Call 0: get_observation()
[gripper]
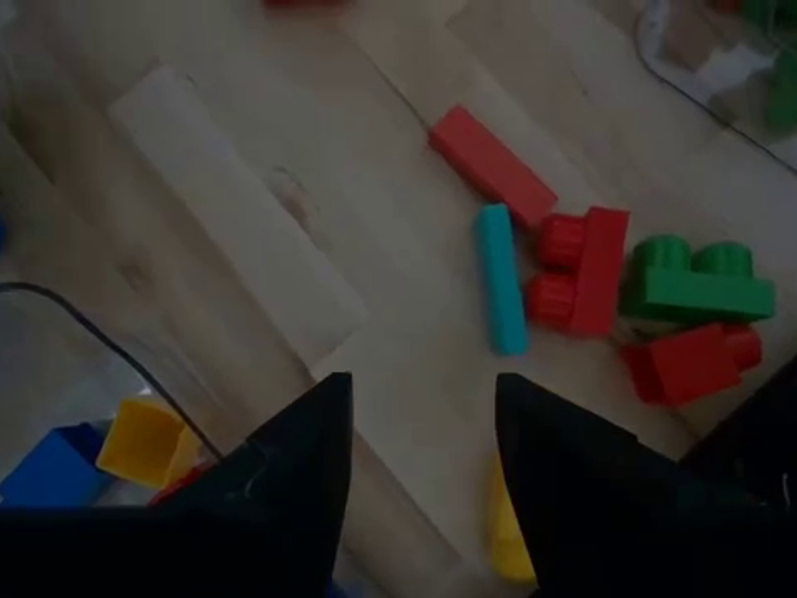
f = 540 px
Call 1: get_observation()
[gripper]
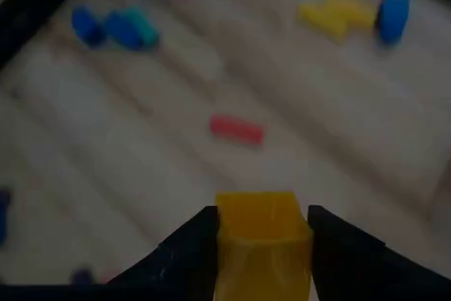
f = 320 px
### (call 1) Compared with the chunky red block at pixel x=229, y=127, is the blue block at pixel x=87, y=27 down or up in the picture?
up

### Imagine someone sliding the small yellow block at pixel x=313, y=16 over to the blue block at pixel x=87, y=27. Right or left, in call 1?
left

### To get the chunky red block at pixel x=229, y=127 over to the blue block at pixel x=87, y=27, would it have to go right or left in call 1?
left

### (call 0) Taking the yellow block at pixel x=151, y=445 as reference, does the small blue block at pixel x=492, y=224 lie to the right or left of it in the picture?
right

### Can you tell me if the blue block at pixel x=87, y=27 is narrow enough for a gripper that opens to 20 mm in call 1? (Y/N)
N

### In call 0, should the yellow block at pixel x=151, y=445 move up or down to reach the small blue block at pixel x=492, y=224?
up

